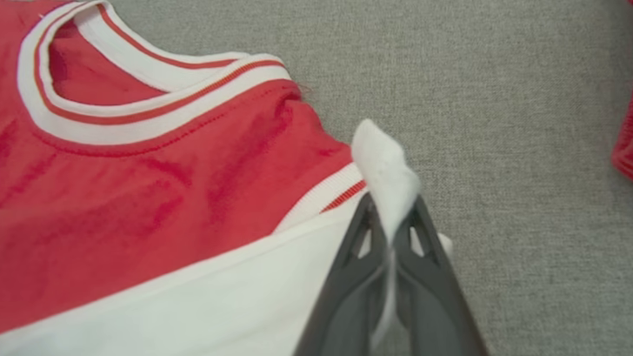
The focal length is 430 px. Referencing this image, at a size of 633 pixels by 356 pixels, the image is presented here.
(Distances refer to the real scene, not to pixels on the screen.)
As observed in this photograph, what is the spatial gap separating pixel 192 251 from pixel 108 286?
0.099 ft

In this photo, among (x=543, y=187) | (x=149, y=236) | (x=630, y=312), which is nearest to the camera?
(x=630, y=312)

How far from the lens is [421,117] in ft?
0.542

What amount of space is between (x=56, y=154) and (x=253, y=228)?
0.096m

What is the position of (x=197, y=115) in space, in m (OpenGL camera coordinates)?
(-0.045, 0.024, -0.173)

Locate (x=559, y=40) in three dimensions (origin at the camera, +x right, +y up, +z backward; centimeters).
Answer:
(10.5, 6.0, -17.2)

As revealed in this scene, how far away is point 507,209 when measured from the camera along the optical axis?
5.43 inches

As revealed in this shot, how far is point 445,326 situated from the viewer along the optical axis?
63mm

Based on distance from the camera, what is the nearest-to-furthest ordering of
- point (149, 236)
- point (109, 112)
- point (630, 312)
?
point (630, 312), point (149, 236), point (109, 112)

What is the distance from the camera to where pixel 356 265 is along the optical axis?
76 mm

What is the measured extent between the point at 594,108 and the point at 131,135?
7.06 inches

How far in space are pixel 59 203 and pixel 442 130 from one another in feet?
0.477

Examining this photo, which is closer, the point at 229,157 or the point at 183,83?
the point at 229,157

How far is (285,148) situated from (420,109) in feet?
0.183

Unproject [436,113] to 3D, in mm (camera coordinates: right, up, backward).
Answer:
(47, 25, -165)

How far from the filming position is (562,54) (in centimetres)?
16.7

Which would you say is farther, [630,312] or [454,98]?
[454,98]

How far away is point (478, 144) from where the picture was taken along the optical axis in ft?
0.501

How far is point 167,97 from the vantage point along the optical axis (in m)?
0.180

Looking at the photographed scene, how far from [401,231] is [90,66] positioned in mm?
200

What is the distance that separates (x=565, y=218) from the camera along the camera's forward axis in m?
0.131

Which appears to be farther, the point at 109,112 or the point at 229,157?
the point at 109,112

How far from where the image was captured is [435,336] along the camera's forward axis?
0.062 meters
